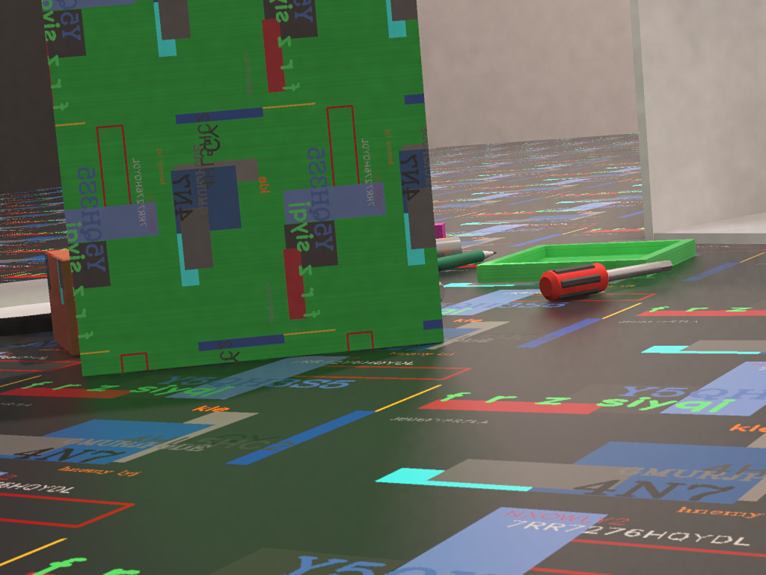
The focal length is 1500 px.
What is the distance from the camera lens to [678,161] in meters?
1.225

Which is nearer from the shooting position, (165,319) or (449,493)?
(449,493)

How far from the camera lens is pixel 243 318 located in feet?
2.540

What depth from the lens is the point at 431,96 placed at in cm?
486.7

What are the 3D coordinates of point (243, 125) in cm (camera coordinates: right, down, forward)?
(-7.1, -8.2, 76.4)

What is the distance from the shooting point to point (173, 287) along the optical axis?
2.526ft

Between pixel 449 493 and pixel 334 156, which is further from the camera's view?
pixel 334 156

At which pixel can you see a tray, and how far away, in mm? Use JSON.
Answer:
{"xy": [583, 252], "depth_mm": 1123}

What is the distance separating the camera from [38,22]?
4050mm

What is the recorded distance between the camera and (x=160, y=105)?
0.759m

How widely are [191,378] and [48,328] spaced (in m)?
0.259

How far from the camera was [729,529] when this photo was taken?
412mm

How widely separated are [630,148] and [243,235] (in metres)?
2.635

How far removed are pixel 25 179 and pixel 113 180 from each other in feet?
10.981

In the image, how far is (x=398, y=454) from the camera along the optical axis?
0.537 m

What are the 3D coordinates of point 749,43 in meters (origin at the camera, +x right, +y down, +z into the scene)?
(0.314, -0.209, 1.288)

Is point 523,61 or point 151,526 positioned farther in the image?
point 523,61

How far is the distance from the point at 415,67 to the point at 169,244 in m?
0.155
